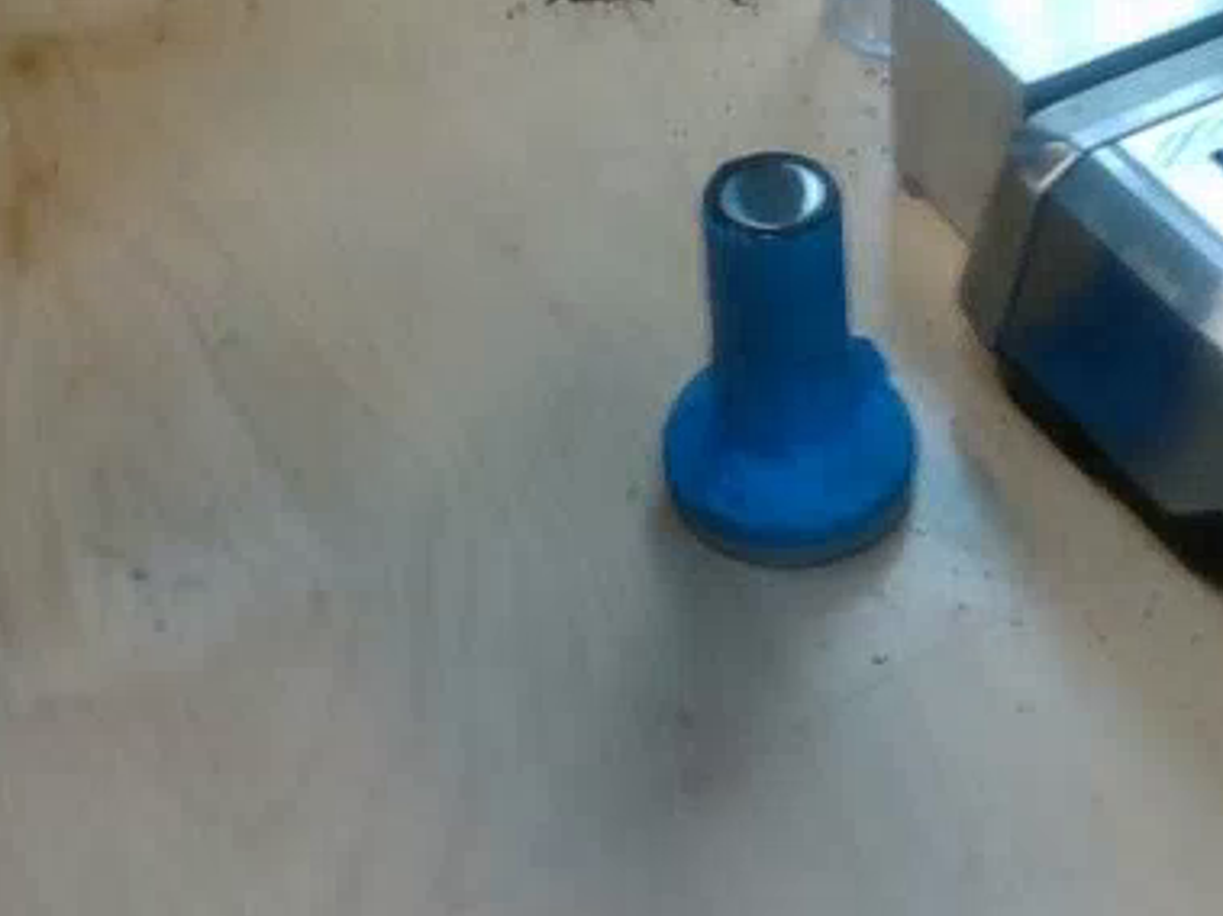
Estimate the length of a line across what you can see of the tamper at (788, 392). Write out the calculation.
Actual size ≈ 7.7 cm
Endpoints: (788, 153), (788, 566)
Size in pixels = 566 - 153 = 413 px
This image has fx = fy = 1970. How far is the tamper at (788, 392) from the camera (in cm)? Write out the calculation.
Depth = focal length * actual size / size in pixels = 1970 * 7.7 / 413 = 36.7 cm
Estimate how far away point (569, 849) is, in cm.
33.9
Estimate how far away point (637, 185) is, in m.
0.456
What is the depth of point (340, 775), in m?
0.350
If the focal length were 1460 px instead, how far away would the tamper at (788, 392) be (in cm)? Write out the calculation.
Depth = focal length * actual size / size in pixels = 1460 * 7.7 / 413 = 27.2 cm
